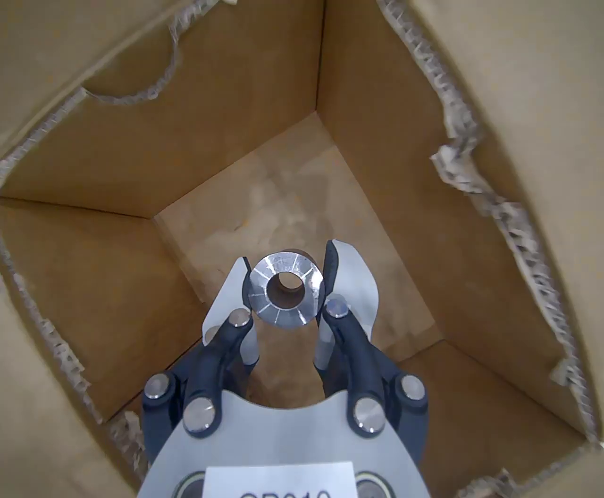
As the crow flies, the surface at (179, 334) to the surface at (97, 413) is 0.09 meters.
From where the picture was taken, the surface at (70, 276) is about 0.14 meters away.
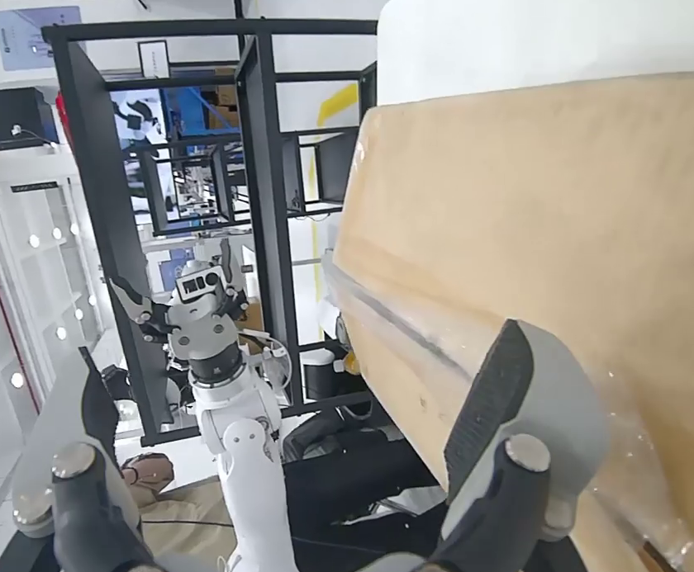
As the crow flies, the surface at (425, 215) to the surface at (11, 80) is 3.98 meters.
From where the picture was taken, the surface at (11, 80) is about 2.81 meters away.
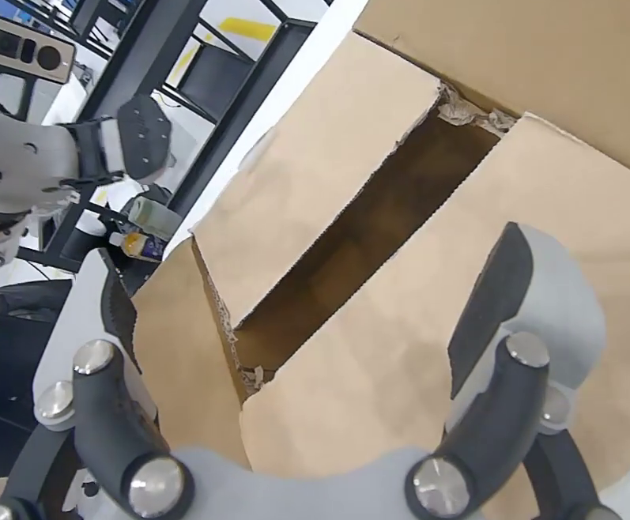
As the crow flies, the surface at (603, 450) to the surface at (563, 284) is 0.10 meters.
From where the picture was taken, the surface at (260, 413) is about 0.24 meters away.
